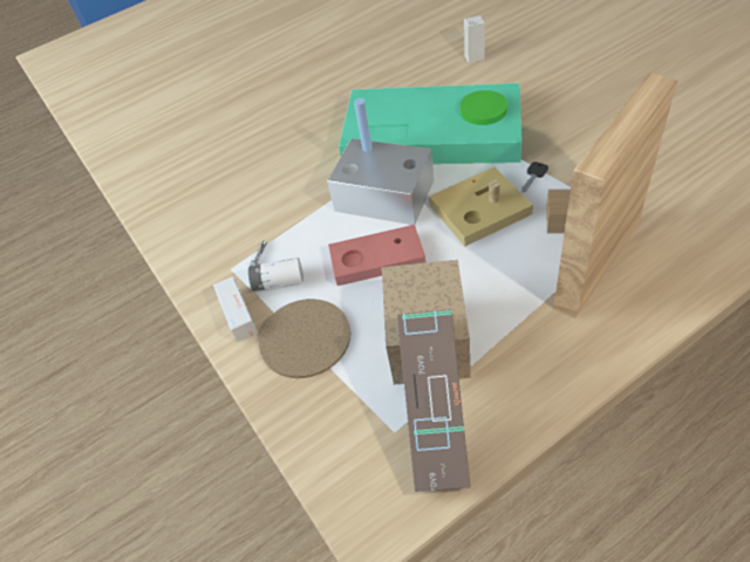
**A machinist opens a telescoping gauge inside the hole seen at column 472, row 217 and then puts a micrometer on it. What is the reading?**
19 millimetres

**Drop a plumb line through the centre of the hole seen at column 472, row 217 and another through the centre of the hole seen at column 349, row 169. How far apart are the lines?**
133 millimetres

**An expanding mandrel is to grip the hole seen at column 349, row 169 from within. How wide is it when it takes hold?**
16 millimetres

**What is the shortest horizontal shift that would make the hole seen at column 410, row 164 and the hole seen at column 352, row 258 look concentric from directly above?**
114 millimetres

